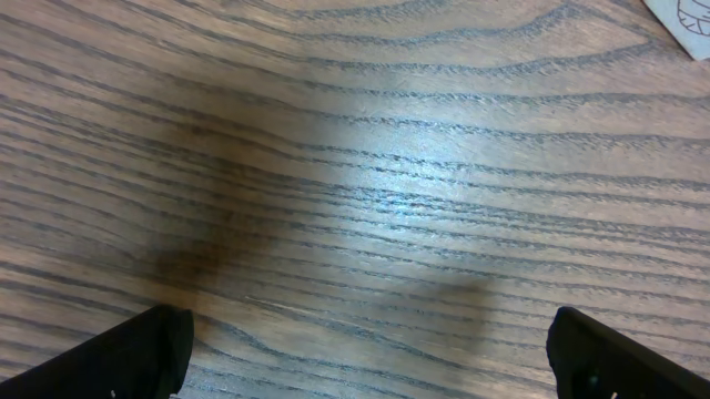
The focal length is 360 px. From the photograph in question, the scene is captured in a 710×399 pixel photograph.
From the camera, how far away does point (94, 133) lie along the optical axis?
10.1 cm

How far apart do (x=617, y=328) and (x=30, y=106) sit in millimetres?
200

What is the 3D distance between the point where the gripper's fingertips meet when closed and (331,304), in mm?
20

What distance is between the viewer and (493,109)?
0.12 m

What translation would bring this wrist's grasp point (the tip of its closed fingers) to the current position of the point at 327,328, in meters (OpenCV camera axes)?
(-0.008, 0.007, 0.019)

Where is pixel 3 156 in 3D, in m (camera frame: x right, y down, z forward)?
(-0.098, -0.012, 0.099)

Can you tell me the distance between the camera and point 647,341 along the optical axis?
0.13 meters

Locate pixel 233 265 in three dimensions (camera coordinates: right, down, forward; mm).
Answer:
(-37, 20, 109)

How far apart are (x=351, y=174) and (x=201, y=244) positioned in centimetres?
5.0

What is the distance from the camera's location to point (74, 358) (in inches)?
2.55

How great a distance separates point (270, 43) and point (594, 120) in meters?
0.11

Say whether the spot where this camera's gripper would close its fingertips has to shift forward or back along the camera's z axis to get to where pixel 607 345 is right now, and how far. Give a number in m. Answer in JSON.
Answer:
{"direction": "back", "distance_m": 0.023}

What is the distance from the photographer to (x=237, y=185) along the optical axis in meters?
0.11

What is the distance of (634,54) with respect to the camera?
12.2cm

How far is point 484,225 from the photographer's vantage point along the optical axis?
0.12 m

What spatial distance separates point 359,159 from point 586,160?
7.8 cm

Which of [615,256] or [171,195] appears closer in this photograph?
[171,195]

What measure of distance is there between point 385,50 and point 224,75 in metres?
0.05

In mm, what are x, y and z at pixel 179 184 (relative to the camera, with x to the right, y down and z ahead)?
(-52, -5, 105)

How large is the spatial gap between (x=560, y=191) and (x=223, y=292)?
11.5 centimetres

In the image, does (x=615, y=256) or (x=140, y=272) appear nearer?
(x=140, y=272)

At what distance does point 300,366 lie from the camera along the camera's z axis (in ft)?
0.37

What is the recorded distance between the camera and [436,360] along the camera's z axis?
0.393 ft

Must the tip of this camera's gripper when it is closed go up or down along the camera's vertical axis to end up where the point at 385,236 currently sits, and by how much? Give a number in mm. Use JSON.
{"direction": "up", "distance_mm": 22}
